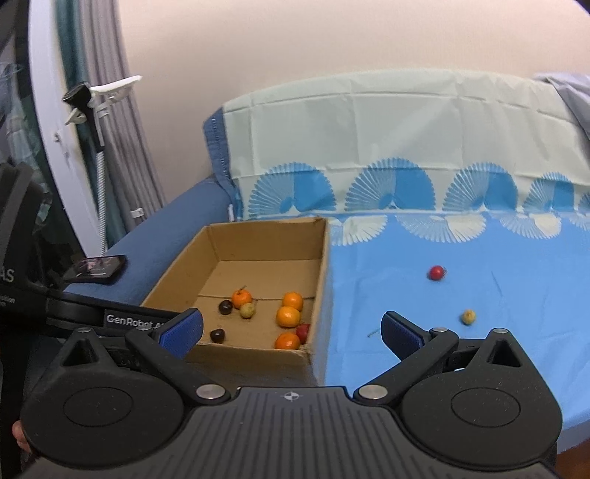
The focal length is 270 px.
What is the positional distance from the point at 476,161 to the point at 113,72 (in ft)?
4.57

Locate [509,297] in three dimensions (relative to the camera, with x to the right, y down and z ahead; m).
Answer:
(0.435, 0.101, 0.422)

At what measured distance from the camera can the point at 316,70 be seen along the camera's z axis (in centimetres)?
79.2

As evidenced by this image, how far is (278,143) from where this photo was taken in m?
0.78

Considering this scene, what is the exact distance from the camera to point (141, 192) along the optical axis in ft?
3.43

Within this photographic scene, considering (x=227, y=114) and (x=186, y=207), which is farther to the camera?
(x=227, y=114)

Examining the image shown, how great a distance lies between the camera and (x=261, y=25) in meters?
0.74

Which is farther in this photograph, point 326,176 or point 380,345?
point 326,176

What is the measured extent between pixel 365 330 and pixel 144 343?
0.44 metres

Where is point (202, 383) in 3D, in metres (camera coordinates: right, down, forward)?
(-0.023, 0.034, 0.060)

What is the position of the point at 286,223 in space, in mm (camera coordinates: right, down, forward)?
(-13, -50, 592)

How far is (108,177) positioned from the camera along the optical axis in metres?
0.84

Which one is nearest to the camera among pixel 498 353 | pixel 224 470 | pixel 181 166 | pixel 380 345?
pixel 224 470

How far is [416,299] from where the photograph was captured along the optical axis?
1.616 ft

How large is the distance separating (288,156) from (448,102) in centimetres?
51.0

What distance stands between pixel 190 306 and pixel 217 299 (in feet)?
0.19

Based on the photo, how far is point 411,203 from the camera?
757 mm

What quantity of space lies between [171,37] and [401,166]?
1.02 metres

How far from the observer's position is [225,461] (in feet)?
0.12

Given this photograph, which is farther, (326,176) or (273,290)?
(326,176)

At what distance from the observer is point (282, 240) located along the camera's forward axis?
24.15 inches

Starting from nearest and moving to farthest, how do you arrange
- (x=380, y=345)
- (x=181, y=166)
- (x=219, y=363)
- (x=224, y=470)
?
(x=224, y=470), (x=219, y=363), (x=380, y=345), (x=181, y=166)

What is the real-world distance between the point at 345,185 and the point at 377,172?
10.3cm
